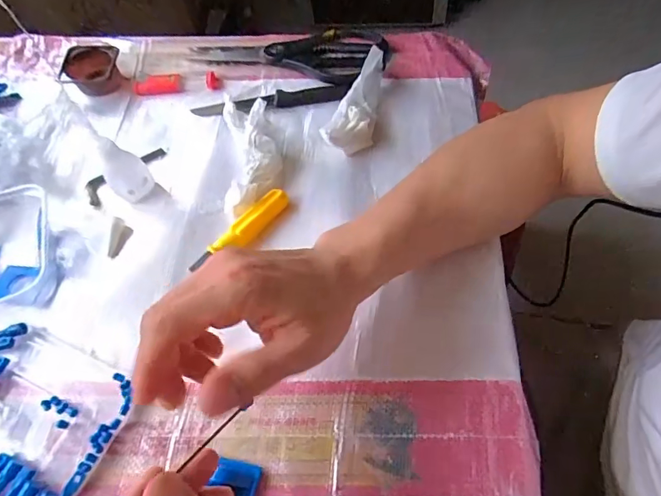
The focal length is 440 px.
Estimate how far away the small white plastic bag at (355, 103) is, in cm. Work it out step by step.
Opposite edges: (382, 50), (327, 143)
Real span ≈ 10.4 cm
Span in the image = √((382 - 327)² + (143 - 50)²) = 108 px
Depth = focal length × real span / span in the image = 440 × 10.4 / 108 = 42.4 cm
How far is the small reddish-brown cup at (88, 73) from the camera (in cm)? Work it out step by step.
Opposite edges: (59, 77), (123, 77)
Real span ≈ 6.6 cm
Span in the image = 123 - 59 = 64 px
Depth = focal length × real span / span in the image = 440 × 6.6 / 64 = 45.4 cm
